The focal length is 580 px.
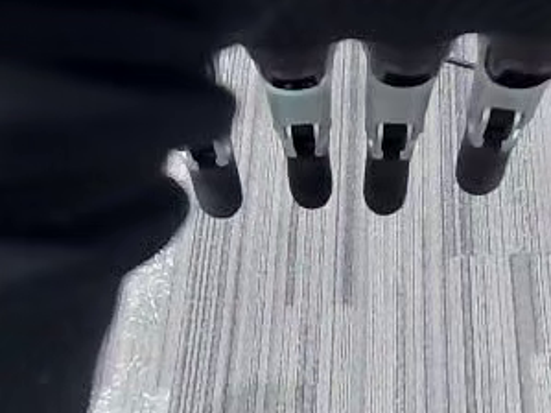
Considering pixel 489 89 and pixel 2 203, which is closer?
pixel 2 203

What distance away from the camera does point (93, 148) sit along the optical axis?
0.215 ft

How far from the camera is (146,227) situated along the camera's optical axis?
0.268 feet

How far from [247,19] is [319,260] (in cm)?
54.8

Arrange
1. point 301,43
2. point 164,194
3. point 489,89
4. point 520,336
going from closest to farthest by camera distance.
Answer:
point 164,194
point 301,43
point 489,89
point 520,336

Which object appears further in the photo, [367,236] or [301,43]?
[367,236]

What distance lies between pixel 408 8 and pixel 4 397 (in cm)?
8.1

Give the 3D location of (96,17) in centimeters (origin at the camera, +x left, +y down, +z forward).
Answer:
(1.8, -1.8, 6.1)

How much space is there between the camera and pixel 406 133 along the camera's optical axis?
0.172 metres

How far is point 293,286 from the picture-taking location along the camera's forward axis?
24.03 inches

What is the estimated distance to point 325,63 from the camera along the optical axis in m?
0.146

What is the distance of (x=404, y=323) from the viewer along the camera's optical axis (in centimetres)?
56.4

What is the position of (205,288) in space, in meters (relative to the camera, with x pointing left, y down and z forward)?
(0.076, 0.091, 0.635)

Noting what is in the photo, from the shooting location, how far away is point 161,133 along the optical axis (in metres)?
0.073

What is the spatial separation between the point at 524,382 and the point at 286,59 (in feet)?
1.619

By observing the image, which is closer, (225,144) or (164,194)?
(164,194)

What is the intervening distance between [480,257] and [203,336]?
0.301 meters

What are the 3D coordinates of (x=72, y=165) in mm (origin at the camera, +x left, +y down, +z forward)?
(22, -4, 65)

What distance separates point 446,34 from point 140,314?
23.19 inches

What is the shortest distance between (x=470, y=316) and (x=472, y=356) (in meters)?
0.041

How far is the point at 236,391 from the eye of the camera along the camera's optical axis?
1.879ft

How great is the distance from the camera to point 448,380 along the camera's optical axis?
530 mm

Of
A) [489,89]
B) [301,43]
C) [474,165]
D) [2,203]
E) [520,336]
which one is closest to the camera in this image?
[2,203]
